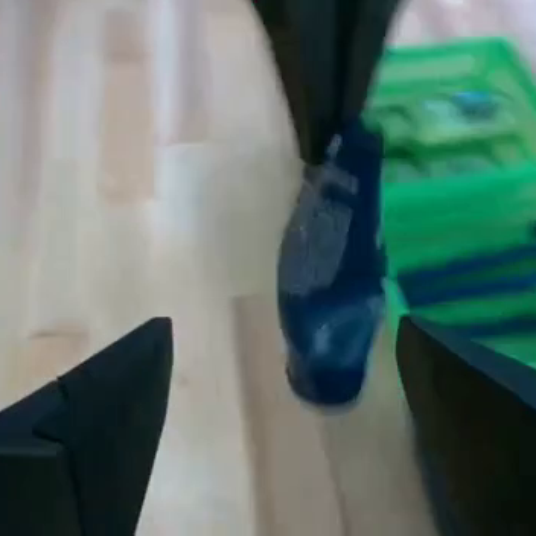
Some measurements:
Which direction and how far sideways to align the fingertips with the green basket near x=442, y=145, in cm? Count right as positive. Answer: +12
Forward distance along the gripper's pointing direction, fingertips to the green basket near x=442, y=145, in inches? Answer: 9
